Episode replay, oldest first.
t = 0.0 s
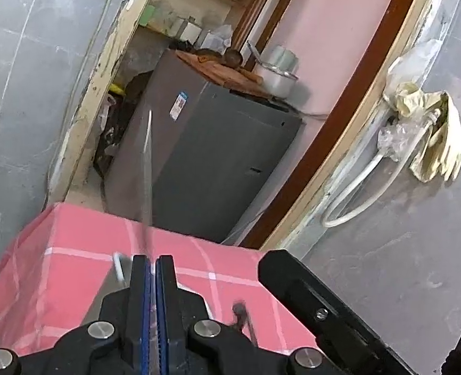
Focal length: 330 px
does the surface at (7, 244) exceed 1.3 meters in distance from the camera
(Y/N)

N.

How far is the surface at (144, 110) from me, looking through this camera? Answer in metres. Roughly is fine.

1.4 meters.

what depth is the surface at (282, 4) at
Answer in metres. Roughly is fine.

1.7 meters.

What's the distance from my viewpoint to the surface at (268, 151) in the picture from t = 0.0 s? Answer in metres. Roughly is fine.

1.3 meters.

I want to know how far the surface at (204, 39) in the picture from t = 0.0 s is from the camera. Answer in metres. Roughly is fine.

1.7 meters.

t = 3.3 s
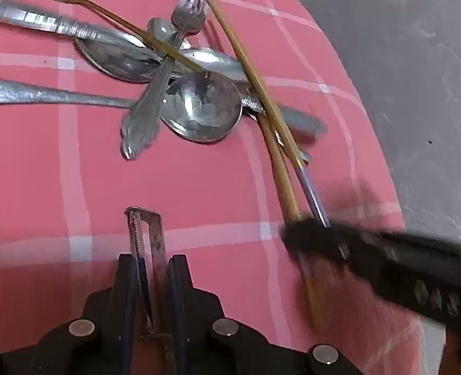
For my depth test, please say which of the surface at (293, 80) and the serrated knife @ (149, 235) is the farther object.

The surface at (293, 80).

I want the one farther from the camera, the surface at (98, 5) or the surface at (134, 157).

The surface at (98, 5).

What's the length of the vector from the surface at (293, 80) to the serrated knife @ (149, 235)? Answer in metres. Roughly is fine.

0.2 meters.

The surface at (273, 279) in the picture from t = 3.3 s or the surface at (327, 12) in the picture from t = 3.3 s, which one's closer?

The surface at (273, 279) in the picture from t = 3.3 s.

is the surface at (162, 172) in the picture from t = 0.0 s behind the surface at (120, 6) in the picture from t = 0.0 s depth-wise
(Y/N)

Y.

